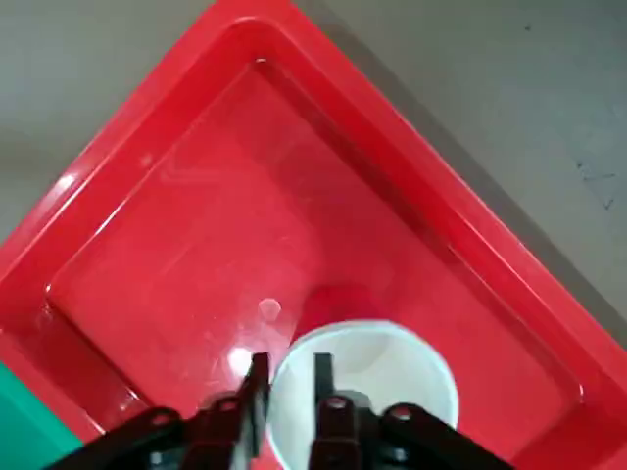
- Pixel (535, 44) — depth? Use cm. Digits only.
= 20.8
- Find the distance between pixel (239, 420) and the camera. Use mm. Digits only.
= 105
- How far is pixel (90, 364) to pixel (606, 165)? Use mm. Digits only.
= 327
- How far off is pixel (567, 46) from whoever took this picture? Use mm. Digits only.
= 207
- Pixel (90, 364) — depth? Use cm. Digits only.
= 23.3
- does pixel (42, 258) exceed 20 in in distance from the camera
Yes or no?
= no
